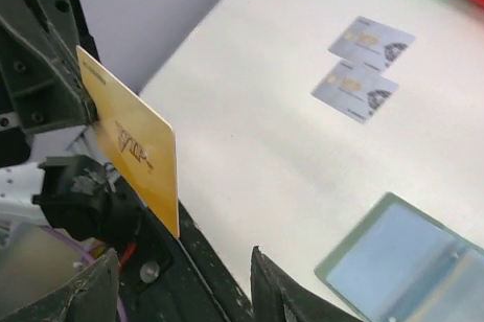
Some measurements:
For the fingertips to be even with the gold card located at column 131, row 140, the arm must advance 2.0 in.
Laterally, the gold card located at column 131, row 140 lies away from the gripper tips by 0.9 in left.
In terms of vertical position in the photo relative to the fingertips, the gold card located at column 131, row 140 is further up.
